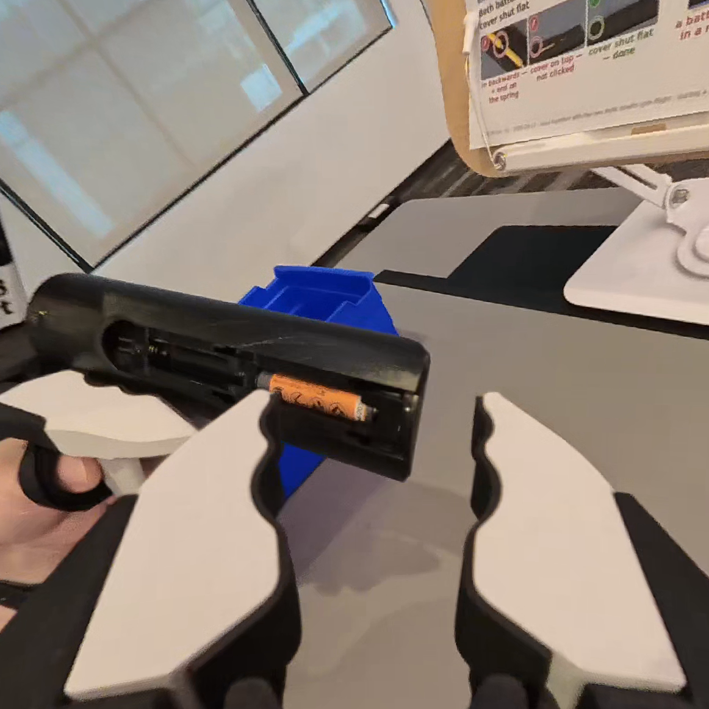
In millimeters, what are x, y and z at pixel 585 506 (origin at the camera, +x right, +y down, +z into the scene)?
(42, 28, 83)

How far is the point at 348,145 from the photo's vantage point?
3154mm

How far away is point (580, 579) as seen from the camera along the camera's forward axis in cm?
6.9

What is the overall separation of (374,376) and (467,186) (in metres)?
2.937

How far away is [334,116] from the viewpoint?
308.5cm

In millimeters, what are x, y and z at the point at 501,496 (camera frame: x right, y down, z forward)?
(28, 27, 87)

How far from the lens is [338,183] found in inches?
124.44

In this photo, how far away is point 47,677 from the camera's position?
0.059 metres

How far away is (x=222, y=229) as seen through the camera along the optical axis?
2890 mm

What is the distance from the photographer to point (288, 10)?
294.9cm

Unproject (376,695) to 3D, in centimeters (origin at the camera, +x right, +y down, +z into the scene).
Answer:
(1.4, 19.9, 26.0)

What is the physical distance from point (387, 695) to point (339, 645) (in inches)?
2.03

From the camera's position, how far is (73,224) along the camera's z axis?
8.611 feet

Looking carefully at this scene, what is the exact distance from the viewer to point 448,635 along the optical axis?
264mm
